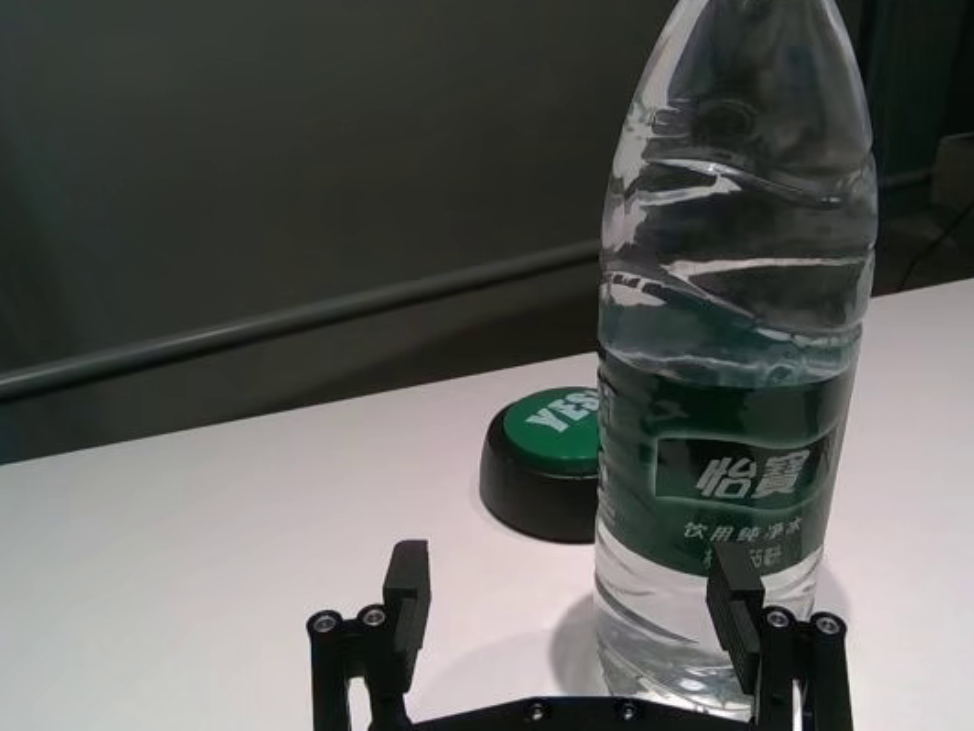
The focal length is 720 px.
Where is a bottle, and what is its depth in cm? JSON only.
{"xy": [740, 211], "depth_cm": 14.8}
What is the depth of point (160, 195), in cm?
75.1
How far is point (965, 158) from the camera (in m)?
1.03
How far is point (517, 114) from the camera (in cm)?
91.3
